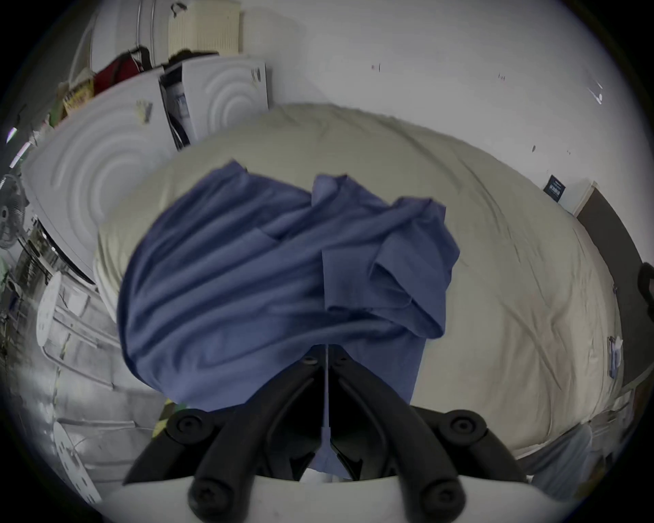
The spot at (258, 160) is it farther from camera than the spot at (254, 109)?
No.
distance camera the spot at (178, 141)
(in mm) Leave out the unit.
515
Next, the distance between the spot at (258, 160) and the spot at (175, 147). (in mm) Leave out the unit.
509
